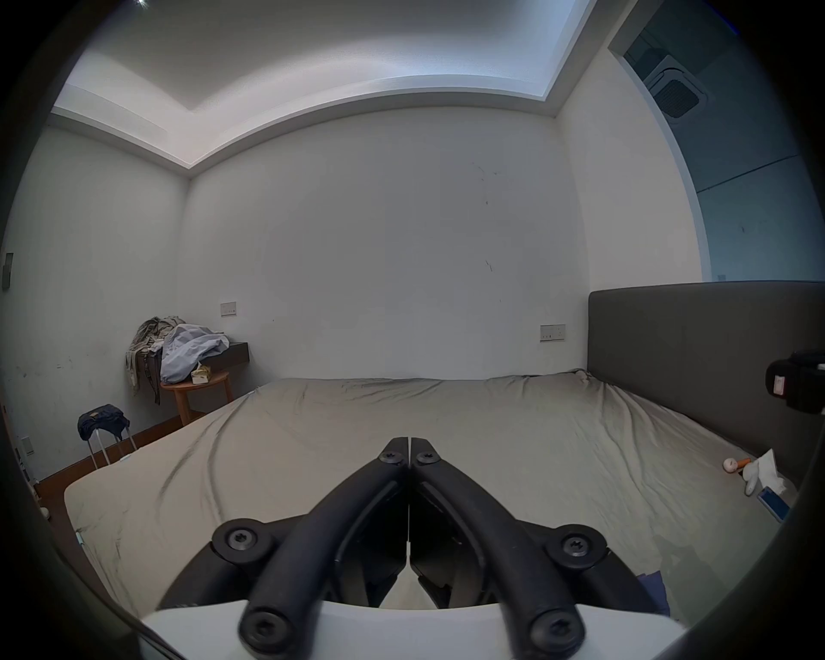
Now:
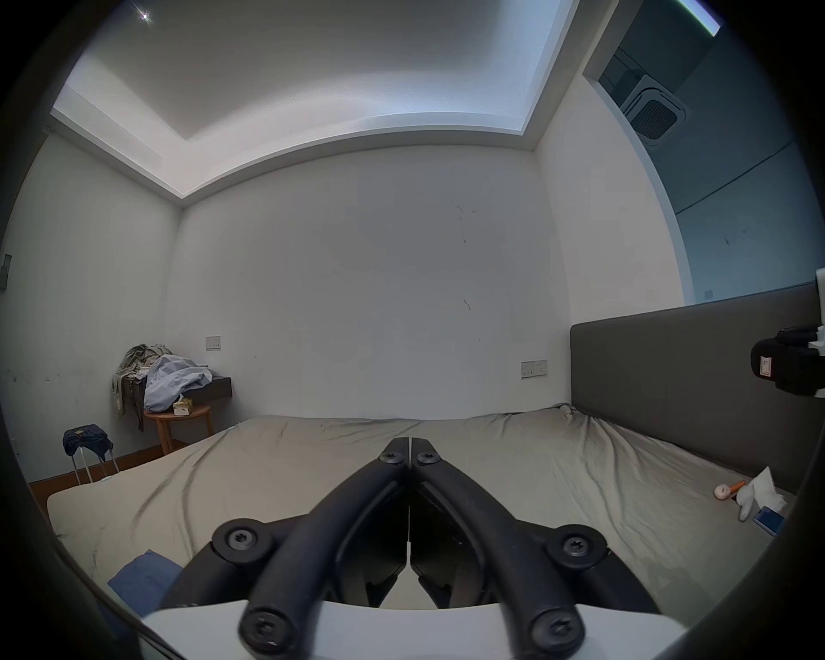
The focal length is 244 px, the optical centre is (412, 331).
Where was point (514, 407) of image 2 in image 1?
[532, 370]
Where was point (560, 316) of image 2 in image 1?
[579, 282]
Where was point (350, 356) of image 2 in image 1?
[371, 316]
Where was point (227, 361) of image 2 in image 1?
[243, 326]
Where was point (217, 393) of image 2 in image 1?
[235, 359]
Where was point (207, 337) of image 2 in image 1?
[222, 303]
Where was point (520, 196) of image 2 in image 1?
[542, 161]
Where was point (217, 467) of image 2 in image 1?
[241, 432]
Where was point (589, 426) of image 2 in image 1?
[605, 391]
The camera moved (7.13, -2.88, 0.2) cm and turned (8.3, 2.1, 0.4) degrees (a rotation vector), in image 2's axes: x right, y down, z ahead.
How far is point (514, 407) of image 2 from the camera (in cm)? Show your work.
Match in image 1: (532, 370)
Lens distortion: too large to triangulate
Estimated depth: about 131.8 cm
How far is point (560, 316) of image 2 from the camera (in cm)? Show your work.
Match in image 1: (579, 282)
Lens distortion: too large to triangulate
Estimated depth: about 133.6 cm
